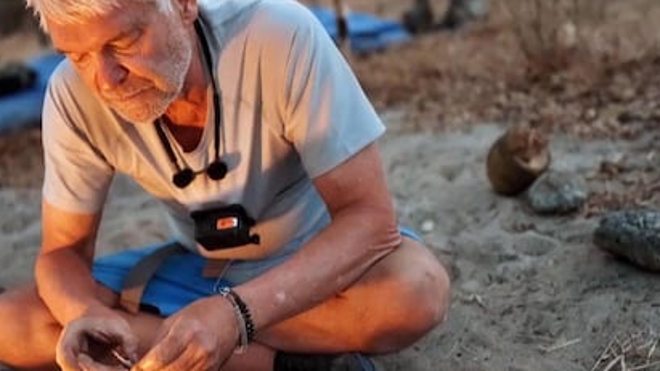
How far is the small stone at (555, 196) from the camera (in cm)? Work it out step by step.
Endpoints: (523, 195), (587, 195)
Physical size ≈ 21.3 cm
Size in pixels = 587 - 523 = 64 px
Focal length ≈ 830 px
Depth = focal length · physical size / size in pixels = 830 · 21.3 / 64 = 276.2 cm
